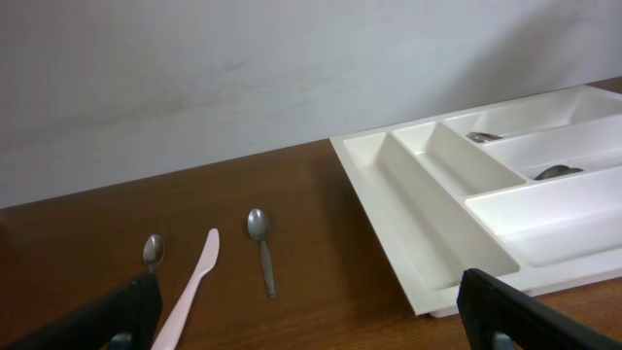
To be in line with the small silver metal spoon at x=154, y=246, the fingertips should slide 20 centimetres left.
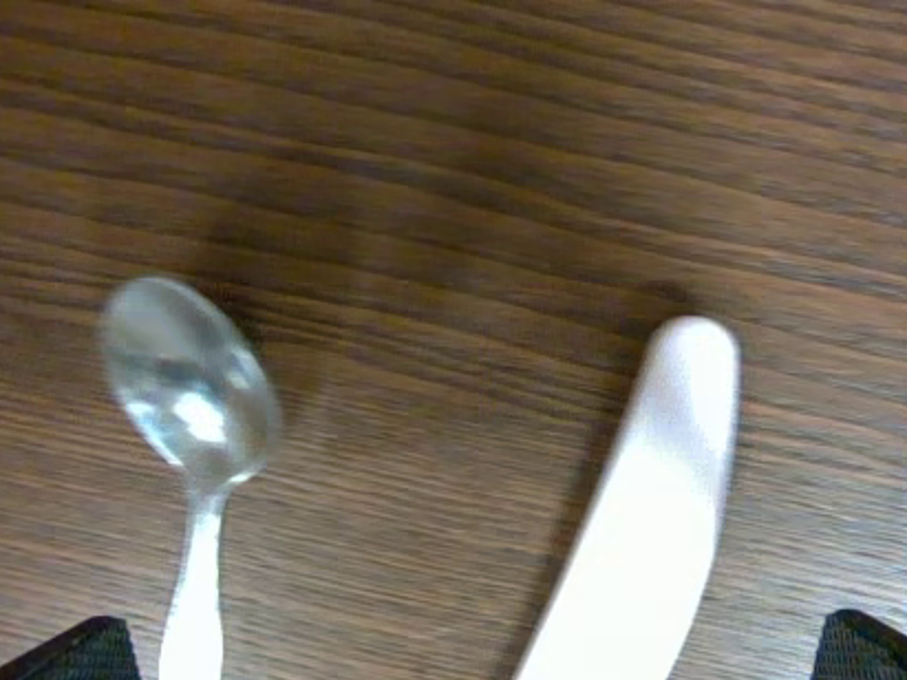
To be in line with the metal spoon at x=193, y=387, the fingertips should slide 4 centimetres left.
